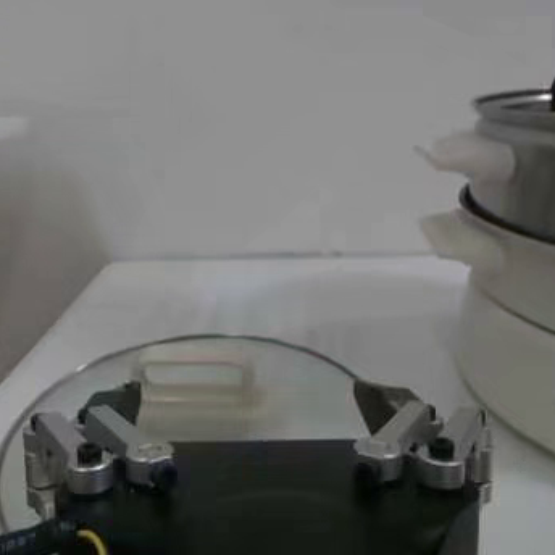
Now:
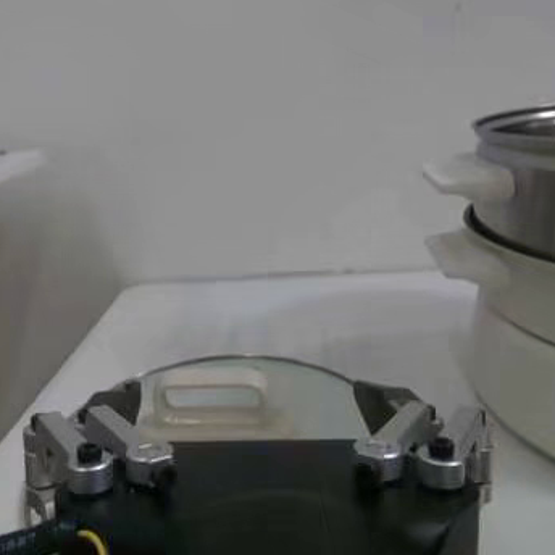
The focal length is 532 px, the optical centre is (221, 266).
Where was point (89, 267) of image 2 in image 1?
[71, 240]
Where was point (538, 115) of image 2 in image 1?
[539, 97]
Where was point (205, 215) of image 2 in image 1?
[192, 191]
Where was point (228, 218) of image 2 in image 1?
[216, 195]
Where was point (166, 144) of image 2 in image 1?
[155, 116]
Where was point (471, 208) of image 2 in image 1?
[467, 188]
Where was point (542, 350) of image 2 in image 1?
[534, 335]
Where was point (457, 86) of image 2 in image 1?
[455, 67]
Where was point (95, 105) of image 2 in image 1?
[82, 72]
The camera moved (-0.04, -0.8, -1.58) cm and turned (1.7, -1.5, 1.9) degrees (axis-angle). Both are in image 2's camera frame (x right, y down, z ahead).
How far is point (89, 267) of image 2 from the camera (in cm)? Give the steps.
Match in image 1: (71, 240)
Lens distortion: small
Corrected for the turn = (71, 240) rotated by (-1.7, 1.5, -1.9) degrees = (86, 261)
Shift in y = 261 − 267 = -6 px, too small to triangulate
Estimated depth ≈ 76.4 cm
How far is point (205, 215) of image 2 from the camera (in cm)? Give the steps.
Match in image 1: (192, 191)
Lens distortion: small
Corrected for the turn = (192, 191) rotated by (-1.7, 1.5, -1.9) degrees = (204, 208)
Shift in y = 208 − 215 = -7 px, too small to triangulate
Estimated depth ≈ 72.5 cm
